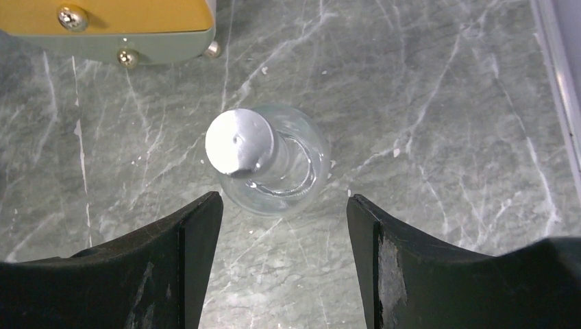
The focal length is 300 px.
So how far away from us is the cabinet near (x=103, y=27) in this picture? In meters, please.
Roughly 0.283 m.
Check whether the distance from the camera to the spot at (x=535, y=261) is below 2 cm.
no
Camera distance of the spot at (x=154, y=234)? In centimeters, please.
It's roughly 9.1 cm from the lens.
